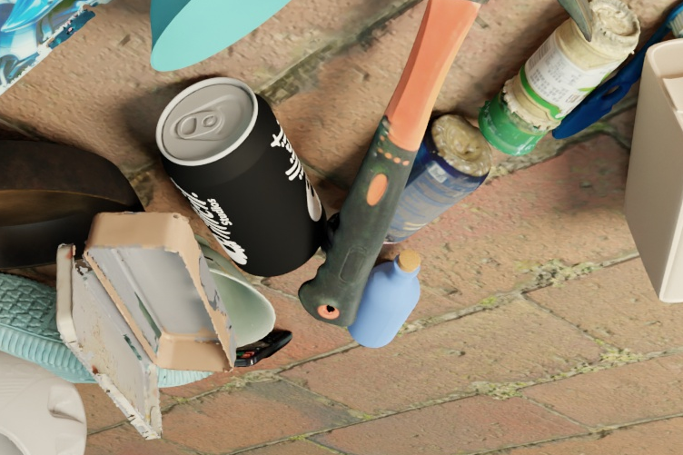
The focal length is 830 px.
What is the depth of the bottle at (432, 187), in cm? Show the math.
Edges: (451, 114), (397, 243)
Physical size: about 10.0 cm
Size in pixels = sqrt((451 - 397)^2 + (243 - 114)^2) = 140 px
Distance = focal length * physical size / size in pixels = 830 * 10.0 / 140 = 59.3 cm
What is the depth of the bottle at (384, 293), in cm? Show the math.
Edges: (410, 249), (369, 348)
Physical size: about 9.2 cm
Size in pixels = sqrt((410 - 369)^2 + (348 - 249)^2) = 107 px
Distance = focal length * physical size / size in pixels = 830 * 9.2 / 107 = 71.4 cm
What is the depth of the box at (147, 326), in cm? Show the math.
Edges: (145, 212), (145, 439)
Physical size: about 17.3 cm
Size in pixels = 439 - 212 = 227 px
Distance = focal length * physical size / size in pixels = 830 * 17.3 / 227 = 63.3 cm
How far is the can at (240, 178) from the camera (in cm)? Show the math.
Edges: (186, 87), (291, 271)
Physical size: about 14.8 cm
Size in pixels = sqrt((291 - 186)^2 + (271 - 87)^2) = 212 px
Distance = focal length * physical size / size in pixels = 830 * 14.8 / 212 = 57.9 cm
